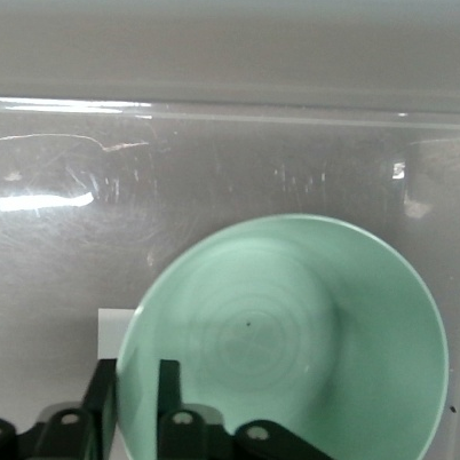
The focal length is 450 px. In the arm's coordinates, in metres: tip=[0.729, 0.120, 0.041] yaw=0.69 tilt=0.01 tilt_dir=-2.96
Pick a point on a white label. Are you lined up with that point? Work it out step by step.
White label: at (113, 325)
Going straight down, the gripper lands at: (137, 403)
Offset right in the picture ≈ -0.013 m
Offset up in the picture ≈ 0.017 m
Picture right, in the arm's axes = (cos(yaw), sin(yaw)) = (cos(0.69), sin(0.69)) = (0.771, 0.637)
Picture up, in the arm's axes = (-sin(yaw), cos(yaw)) = (-0.637, 0.771)
Move = offset right × picture right + offset up × picture up = -0.013 × (0.771, 0.637) + 0.017 × (-0.637, 0.771) = (-0.021, 0.005) m
New position = tip + move = (0.729, 0.120) + (-0.021, 0.005) = (0.708, 0.125) m
Length of the move = √((-0.021)² + 0.005²) = 0.022 m
Lined up (within 0.02 m)? 0.022 ≥ 0.02, so no
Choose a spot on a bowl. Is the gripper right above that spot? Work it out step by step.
Bowl: at (299, 347)
Going straight down, the gripper lands at: (137, 403)
Offset right in the picture ≈ 0.073 m
Offset up in the picture ≈ 0.005 m
Picture right, in the arm's axes = (cos(yaw), sin(yaw)) = (cos(0.69), sin(0.69)) = (0.771, 0.637)
Picture up, in the arm's axes = (-sin(yaw), cos(yaw)) = (-0.637, 0.771)
Move = offset right × picture right + offset up × picture up = 0.073 × (0.771, 0.637) + 0.005 × (-0.637, 0.771) = (0.053, 0.050) m
New position = tip + move = (0.729, 0.120) + (0.053, 0.050) = (0.782, 0.170) m
Length of the move = √(0.053² + 0.050²) = 0.073 m
Lined up (within 0.02 m)? 0.073 ≥ 0.02, so no
